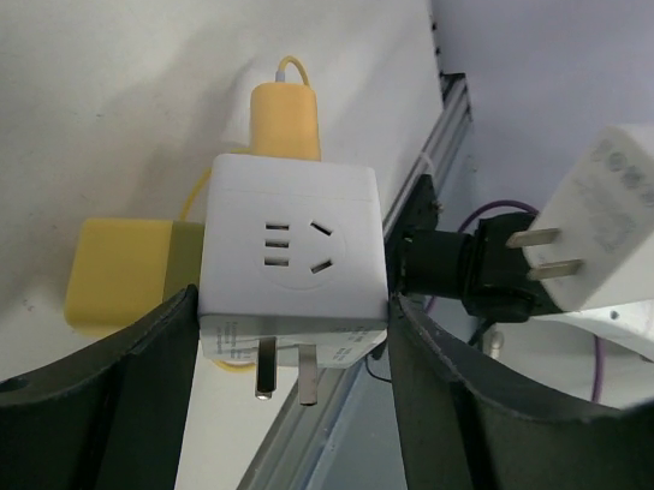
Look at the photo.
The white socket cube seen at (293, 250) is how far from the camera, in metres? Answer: 0.149 metres
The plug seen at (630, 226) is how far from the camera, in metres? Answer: 0.123 metres
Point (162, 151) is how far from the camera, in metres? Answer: 0.214 metres
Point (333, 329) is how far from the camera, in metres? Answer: 0.147 metres
